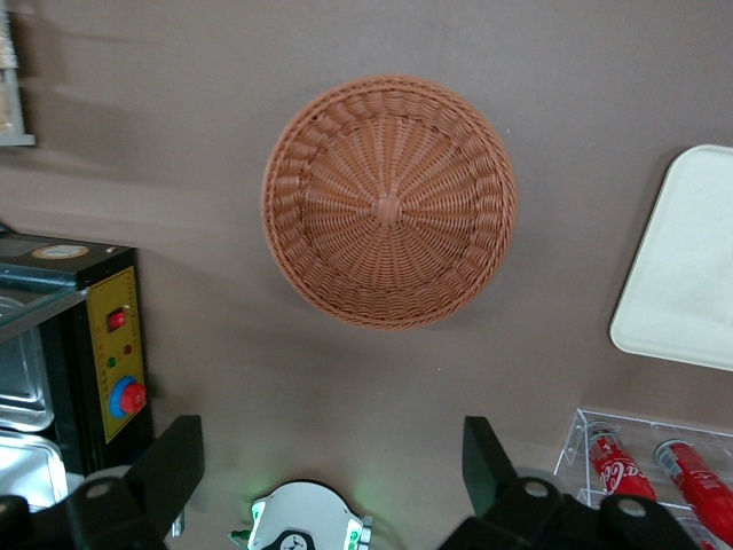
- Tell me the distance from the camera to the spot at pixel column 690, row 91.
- 48.7 cm
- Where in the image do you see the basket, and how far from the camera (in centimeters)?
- column 389, row 202, 54.9 cm
